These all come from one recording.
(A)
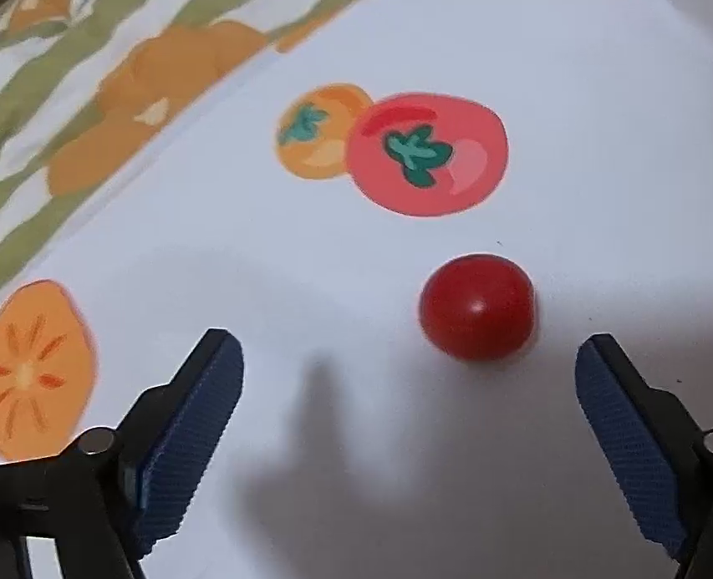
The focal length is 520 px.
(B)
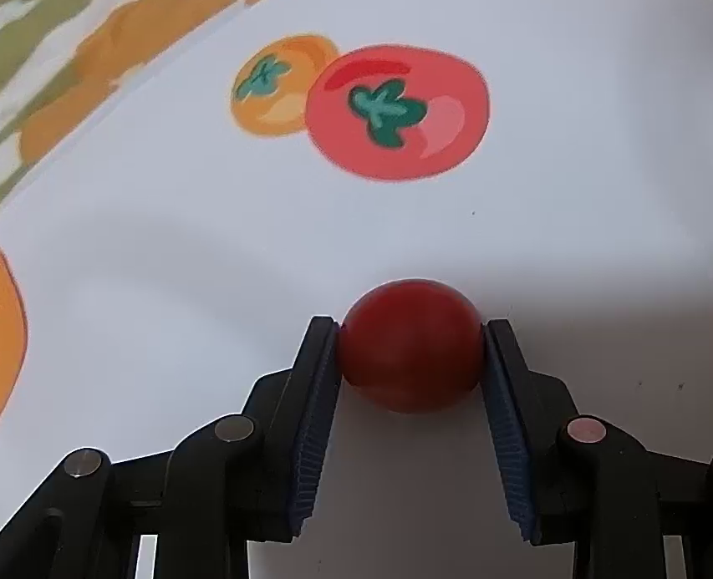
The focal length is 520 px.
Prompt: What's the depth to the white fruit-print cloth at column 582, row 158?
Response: approx. 14.1 centimetres

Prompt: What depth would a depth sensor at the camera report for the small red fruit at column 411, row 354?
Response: approx. 10.6 centimetres

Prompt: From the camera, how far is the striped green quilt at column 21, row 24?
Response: approx. 48.7 centimetres

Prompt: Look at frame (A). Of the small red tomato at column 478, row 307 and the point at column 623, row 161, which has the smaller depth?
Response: the small red tomato at column 478, row 307

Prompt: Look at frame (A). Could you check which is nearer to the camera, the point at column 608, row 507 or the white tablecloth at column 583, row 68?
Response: the point at column 608, row 507

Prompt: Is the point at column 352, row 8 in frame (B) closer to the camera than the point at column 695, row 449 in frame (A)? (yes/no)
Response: no

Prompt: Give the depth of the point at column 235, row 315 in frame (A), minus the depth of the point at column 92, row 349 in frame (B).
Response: 2.7 centimetres

